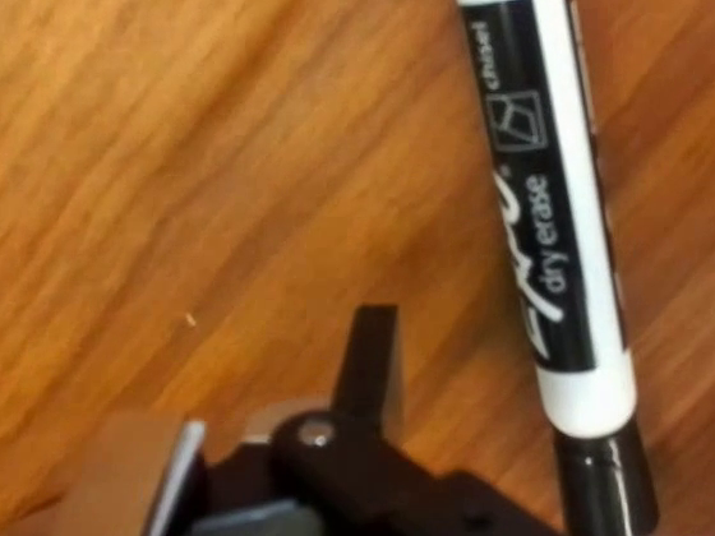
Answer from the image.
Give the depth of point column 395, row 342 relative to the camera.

approximately 147 millimeters

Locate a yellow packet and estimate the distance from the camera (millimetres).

I can't see the yellow packet here.

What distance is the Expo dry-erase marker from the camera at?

approximately 148 millimeters

